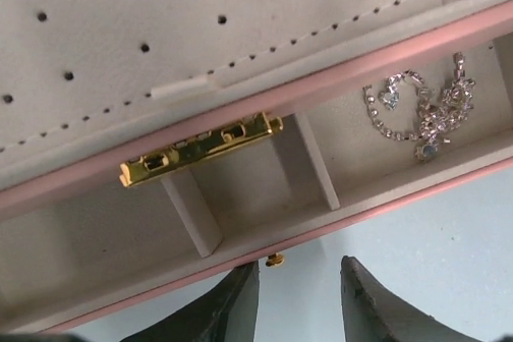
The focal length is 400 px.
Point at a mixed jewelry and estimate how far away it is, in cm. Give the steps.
Pixel: (440, 118)
Edges: (377, 131), (471, 94)
Size in the image = √((471 - 377)² + (131 - 94)²) = 101 px
Physical size ≈ 3.8 cm
Depth = focal length × physical size / size in the image = 400 × 3.8 / 101 = 15.0 cm
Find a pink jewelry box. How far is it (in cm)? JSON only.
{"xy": [73, 247], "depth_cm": 15.6}
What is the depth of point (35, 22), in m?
0.076
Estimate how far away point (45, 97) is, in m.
0.078
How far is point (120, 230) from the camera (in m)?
0.155
